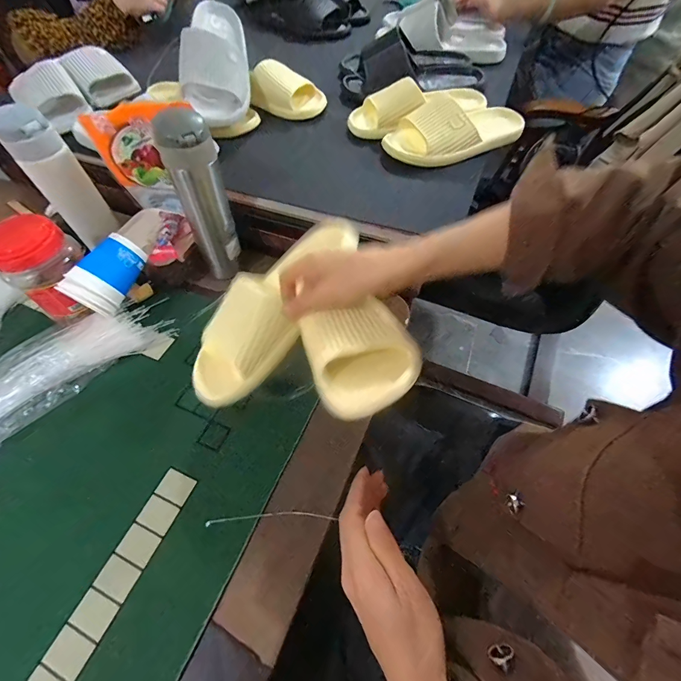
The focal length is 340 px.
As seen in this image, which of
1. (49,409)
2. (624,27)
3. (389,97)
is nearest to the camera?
(49,409)

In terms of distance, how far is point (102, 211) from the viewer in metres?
0.54

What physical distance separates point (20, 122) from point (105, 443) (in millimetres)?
416

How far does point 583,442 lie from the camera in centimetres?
25.7

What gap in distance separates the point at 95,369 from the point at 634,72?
84.45 inches

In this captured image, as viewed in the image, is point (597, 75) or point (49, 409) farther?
point (597, 75)

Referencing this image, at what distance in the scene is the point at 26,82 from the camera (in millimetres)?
649

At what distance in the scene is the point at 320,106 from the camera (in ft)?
2.13

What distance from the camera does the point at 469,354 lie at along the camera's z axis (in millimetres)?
1306

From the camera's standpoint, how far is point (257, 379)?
1.140ft

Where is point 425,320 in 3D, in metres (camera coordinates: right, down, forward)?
(0.339, -0.078, 1.353)

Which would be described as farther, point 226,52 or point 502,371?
point 502,371

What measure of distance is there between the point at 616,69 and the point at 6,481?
5.511ft

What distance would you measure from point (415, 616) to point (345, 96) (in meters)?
0.81

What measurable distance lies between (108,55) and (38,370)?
0.70 metres

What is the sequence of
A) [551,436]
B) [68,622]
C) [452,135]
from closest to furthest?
[551,436], [68,622], [452,135]

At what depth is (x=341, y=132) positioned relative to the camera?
595 millimetres

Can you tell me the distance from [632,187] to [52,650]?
2.073 ft

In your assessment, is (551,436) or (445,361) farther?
(445,361)

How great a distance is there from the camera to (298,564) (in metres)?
0.34

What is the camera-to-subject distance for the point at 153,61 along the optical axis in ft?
2.92

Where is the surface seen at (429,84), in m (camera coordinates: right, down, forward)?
(0.178, -0.508, 0.675)

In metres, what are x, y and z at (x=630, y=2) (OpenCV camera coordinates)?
(0.790, -0.922, 0.928)
